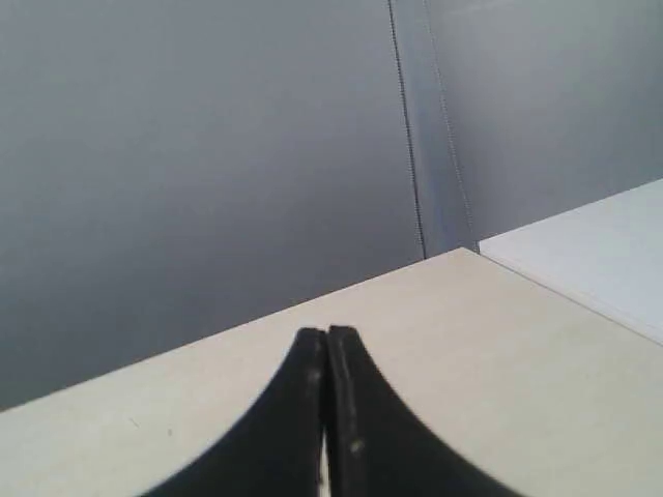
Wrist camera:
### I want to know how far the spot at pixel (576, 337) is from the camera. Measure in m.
I'd estimate 0.503 metres.

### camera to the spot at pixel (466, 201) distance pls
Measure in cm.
Its depth is about 104.5 centimetres.

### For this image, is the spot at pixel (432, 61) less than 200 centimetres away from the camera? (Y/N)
Y

